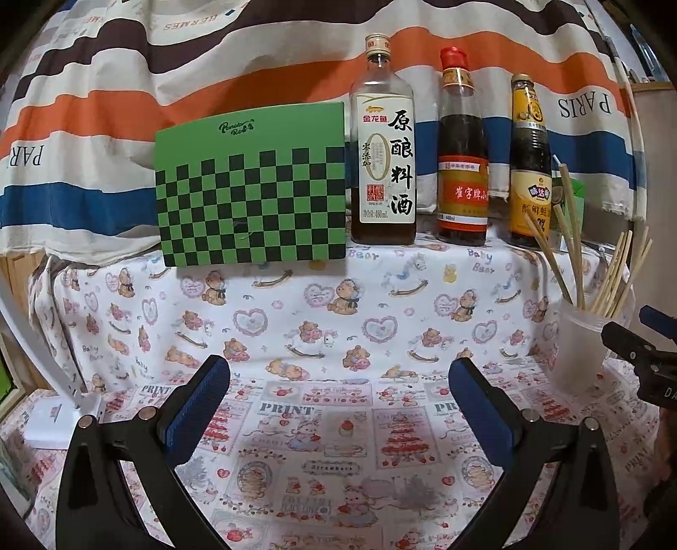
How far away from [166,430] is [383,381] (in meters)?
0.25

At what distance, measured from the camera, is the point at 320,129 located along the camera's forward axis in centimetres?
17.8

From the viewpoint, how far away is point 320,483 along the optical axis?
152 millimetres

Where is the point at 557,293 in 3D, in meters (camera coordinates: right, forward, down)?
(0.297, 0.257, 0.015)

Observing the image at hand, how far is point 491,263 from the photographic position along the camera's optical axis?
0.799 feet

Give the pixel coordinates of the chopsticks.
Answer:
[609, 270]

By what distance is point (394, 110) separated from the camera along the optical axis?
21.9 centimetres

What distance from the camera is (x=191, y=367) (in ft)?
0.90

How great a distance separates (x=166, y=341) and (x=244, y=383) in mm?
107

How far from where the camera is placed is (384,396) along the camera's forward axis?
253mm

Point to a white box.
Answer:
(53,416)

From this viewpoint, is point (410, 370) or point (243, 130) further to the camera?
point (410, 370)

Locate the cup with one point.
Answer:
[581, 345]

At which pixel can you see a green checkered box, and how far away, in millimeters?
(251, 185), 192 millimeters

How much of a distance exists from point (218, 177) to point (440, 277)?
22.7cm

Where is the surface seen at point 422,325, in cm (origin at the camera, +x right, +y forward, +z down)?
(9.2, 26.5, 4.6)

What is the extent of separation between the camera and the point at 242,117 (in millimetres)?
170

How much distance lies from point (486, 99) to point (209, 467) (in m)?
0.51

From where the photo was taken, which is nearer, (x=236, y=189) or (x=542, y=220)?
(x=236, y=189)

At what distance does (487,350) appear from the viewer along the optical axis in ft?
0.92

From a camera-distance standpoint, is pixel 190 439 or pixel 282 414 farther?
pixel 282 414
